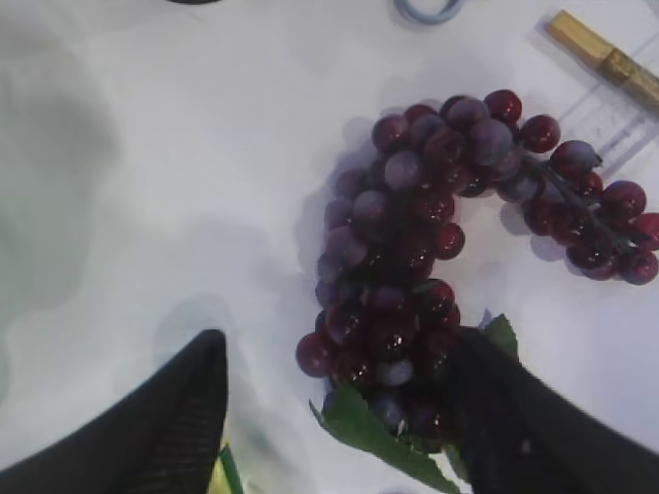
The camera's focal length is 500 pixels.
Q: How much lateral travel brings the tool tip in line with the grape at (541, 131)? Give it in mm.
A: right 95
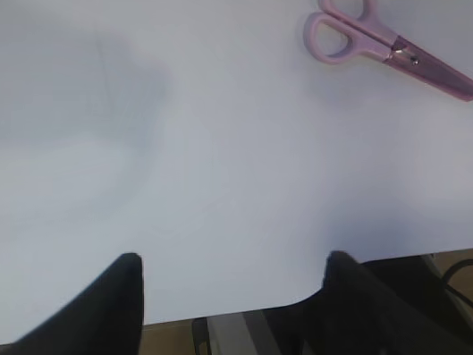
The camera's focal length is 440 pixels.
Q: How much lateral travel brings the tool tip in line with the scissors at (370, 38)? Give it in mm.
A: right 88
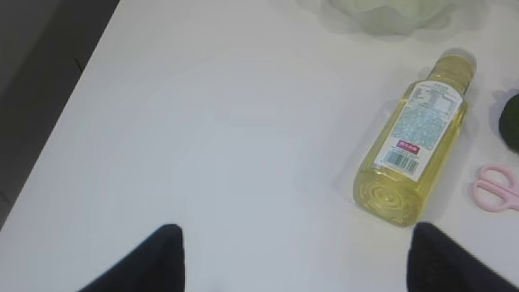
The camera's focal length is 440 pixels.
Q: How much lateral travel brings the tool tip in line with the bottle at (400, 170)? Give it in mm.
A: right 86
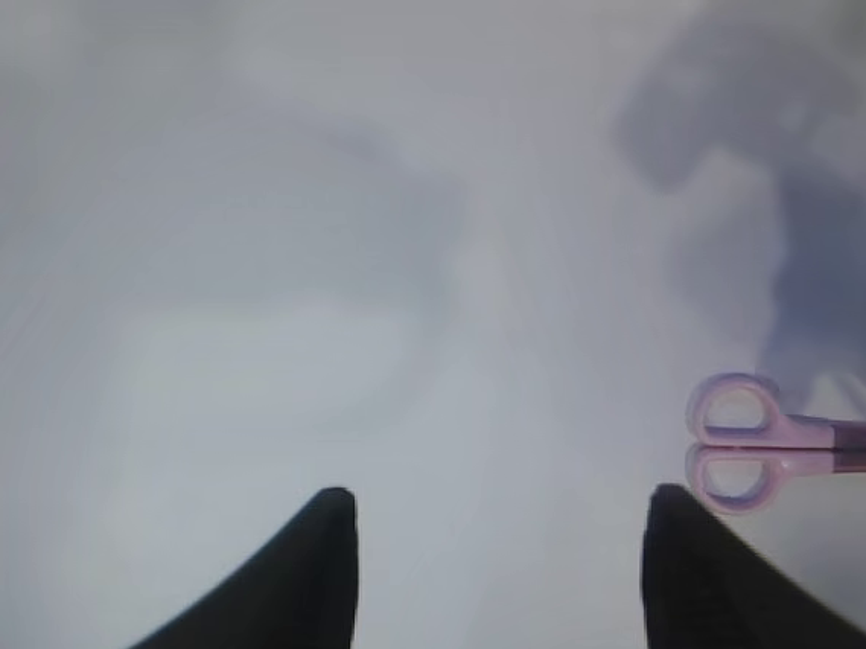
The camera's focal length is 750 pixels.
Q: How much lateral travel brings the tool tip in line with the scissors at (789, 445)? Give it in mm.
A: right 116
